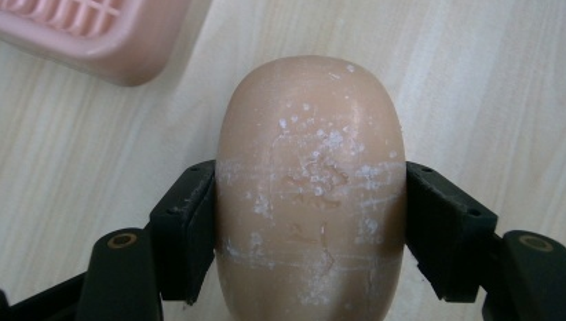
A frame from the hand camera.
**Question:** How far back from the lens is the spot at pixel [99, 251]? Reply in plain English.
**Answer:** In this image, the depth of the spot at pixel [99, 251] is roughly 6.1 cm.

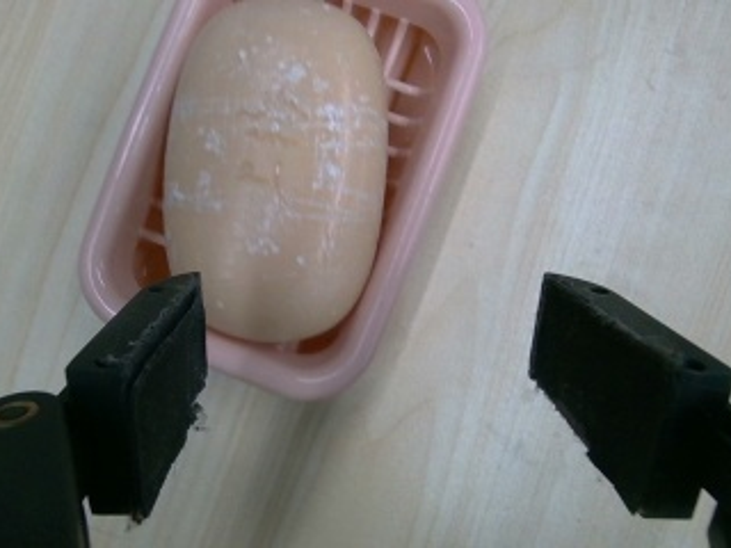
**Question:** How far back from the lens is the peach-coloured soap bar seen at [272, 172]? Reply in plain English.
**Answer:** In this image, the depth of the peach-coloured soap bar seen at [272, 172] is roughly 11.9 cm.

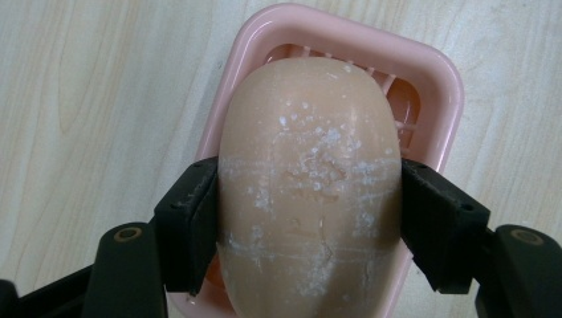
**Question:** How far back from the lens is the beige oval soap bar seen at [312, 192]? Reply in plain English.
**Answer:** In this image, the depth of the beige oval soap bar seen at [312, 192] is roughly 7.5 cm.

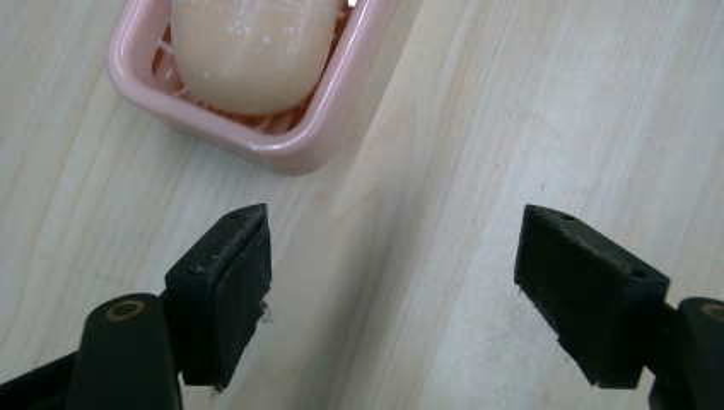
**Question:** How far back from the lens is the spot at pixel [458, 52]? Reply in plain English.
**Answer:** In this image, the depth of the spot at pixel [458, 52] is roughly 16.3 cm.

